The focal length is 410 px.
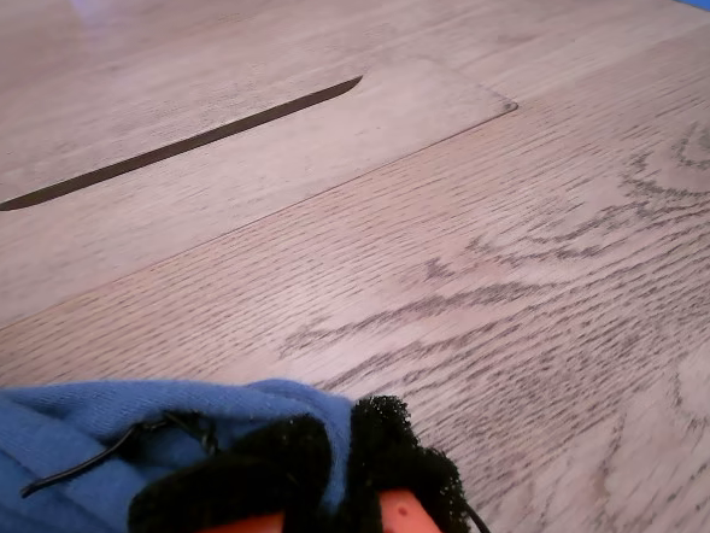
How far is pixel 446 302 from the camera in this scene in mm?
129

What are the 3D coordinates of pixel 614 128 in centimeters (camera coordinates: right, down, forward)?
(10.7, -5.7, 18.5)

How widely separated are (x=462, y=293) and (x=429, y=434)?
1.78 inches

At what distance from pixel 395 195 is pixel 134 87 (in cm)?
16.5

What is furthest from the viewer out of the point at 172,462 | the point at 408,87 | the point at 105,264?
the point at 408,87

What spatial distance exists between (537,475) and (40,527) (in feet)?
0.380

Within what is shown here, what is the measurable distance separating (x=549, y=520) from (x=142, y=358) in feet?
0.366

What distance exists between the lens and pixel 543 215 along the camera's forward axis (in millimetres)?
153

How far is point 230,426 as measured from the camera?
9.9 cm

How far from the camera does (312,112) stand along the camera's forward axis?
0.199 meters

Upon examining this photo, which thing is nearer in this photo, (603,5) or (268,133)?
(268,133)

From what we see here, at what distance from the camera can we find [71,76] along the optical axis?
0.225 meters

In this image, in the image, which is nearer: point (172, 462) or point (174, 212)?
point (172, 462)

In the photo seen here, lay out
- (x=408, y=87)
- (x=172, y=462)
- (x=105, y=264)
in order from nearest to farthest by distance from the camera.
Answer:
(x=172, y=462) → (x=105, y=264) → (x=408, y=87)

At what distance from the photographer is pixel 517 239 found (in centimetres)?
14.5

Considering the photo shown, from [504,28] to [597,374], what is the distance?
212 millimetres

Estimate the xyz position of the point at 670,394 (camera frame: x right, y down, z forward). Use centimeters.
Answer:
(8.0, 3.3, 11.3)

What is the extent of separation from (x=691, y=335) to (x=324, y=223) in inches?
4.45

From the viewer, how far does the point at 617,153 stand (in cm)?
17.4

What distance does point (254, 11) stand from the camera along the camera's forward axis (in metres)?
0.276

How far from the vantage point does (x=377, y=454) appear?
0.088 meters

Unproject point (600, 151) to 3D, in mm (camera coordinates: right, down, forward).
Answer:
(97, -45, 175)

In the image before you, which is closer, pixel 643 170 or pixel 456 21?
pixel 643 170
